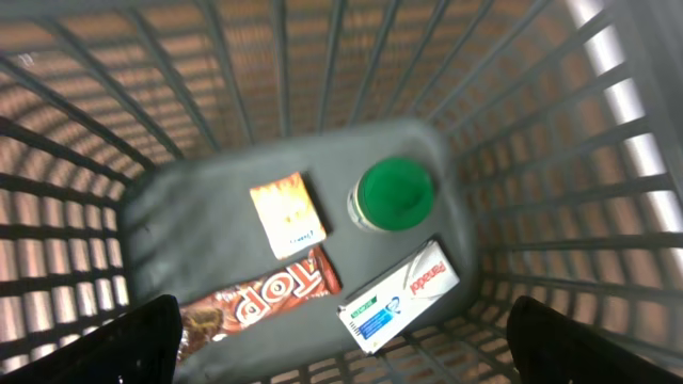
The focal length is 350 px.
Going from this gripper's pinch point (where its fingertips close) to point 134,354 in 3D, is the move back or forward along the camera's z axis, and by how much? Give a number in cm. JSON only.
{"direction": "back", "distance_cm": 2.0}

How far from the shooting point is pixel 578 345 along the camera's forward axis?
6.8cm

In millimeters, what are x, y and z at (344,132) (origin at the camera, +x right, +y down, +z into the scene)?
(0, -67, 392)

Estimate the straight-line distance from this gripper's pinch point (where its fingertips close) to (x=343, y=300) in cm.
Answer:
28.1

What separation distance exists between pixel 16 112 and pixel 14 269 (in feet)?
0.320

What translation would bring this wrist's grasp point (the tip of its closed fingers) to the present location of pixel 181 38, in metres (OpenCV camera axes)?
(-0.090, -0.120, 0.098)

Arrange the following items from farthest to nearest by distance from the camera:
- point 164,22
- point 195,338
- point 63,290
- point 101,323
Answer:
1. point 195,338
2. point 101,323
3. point 63,290
4. point 164,22

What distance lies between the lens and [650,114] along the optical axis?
206mm

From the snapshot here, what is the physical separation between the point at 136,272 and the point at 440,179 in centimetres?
33.4

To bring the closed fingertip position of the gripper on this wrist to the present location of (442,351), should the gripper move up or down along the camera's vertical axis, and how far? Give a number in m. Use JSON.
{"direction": "down", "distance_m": 0.107}

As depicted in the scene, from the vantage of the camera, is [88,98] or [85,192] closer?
[88,98]

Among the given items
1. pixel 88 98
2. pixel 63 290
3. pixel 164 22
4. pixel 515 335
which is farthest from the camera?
pixel 63 290

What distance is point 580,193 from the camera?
257 millimetres

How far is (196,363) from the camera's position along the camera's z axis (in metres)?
0.337

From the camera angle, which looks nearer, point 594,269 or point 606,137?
point 606,137

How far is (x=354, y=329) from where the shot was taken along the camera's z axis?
323 mm

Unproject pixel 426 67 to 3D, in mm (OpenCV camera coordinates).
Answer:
(71, -108, 299)

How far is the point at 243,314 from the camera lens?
331 mm

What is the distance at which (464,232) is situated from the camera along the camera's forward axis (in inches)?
15.40

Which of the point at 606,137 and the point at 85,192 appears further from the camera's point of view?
the point at 85,192

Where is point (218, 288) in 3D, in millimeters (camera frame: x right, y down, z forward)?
(-127, 97, 349)

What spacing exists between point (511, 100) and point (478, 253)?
17.1cm

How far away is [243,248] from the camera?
0.360m

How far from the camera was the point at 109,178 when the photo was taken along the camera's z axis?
313 mm

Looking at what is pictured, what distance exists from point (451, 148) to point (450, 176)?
32 millimetres

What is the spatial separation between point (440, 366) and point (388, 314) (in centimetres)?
6.8

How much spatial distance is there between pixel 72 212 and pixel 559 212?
391 mm
